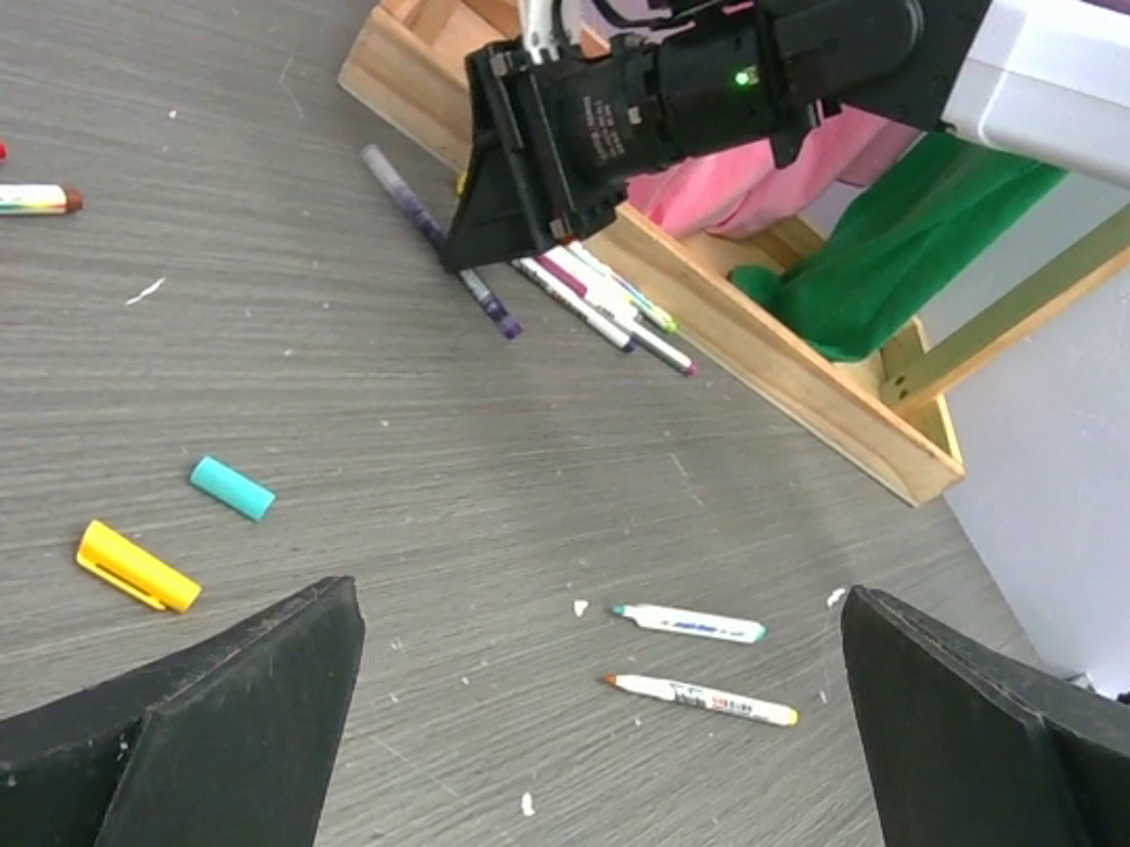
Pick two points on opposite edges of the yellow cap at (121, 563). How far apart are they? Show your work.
Real size ≈ 4.1 cm
Endpoints: (82, 538), (190, 607)
Size in pixels = √((190 − 82)² + (607 − 538)²) = 128 px
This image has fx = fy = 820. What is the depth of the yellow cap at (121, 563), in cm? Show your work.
Distance from the camera = focal length × real size / size in pixels = 820 × 4.1 / 128 = 26.3 cm
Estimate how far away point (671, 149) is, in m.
0.391
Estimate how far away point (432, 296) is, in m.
0.464
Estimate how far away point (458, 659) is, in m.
0.354
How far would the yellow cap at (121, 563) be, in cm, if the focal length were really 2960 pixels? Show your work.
Distance from the camera = focal length × real size / size in pixels = 2960 × 4.1 / 128 = 94.8 cm
